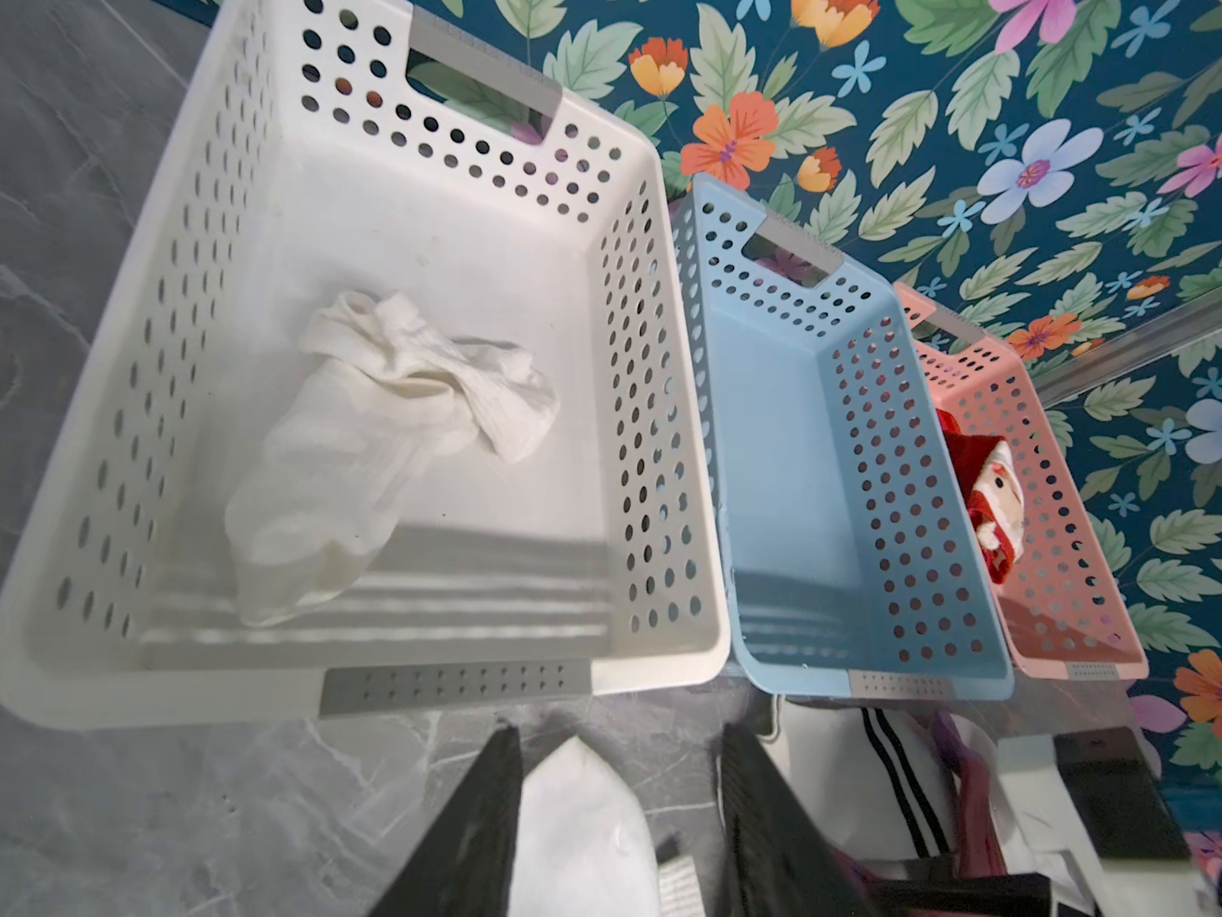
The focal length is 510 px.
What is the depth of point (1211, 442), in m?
0.580
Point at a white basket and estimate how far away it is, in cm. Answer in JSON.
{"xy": [541, 584], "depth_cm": 26.1}
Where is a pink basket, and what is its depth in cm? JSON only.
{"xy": [1065, 616], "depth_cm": 45.1}
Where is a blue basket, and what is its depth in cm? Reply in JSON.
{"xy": [861, 603], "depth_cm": 37.9}
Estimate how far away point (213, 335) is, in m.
0.212
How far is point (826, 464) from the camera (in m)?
0.422
